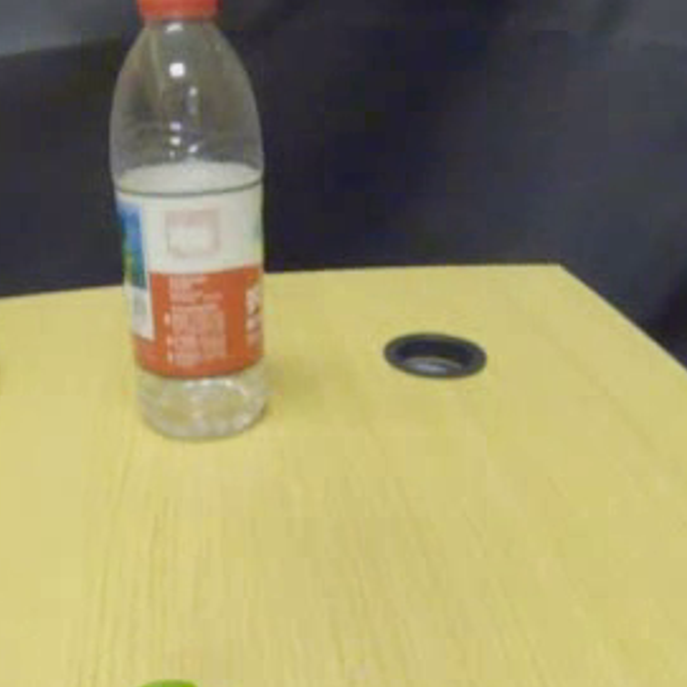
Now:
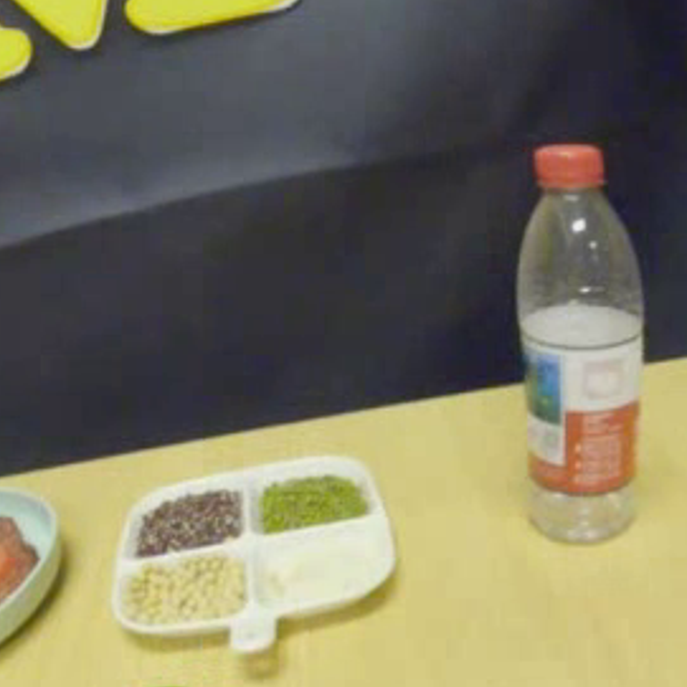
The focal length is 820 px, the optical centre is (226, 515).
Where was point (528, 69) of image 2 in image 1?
out of view
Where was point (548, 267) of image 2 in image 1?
[140, 110]
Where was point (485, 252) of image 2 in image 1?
hidden
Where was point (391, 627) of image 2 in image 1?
out of view
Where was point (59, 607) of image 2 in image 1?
out of view
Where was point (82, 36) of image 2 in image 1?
out of view
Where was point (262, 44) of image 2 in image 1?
out of view
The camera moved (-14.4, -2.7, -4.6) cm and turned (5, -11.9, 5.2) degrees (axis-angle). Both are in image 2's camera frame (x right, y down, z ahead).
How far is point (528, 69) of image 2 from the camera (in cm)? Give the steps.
In image 1: out of view, so can't triangulate
Depth ~ 58.0 cm
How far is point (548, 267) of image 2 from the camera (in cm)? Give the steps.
In image 1: (140, 110)
Lens distortion: too large to triangulate
Depth ~ 35.4 cm
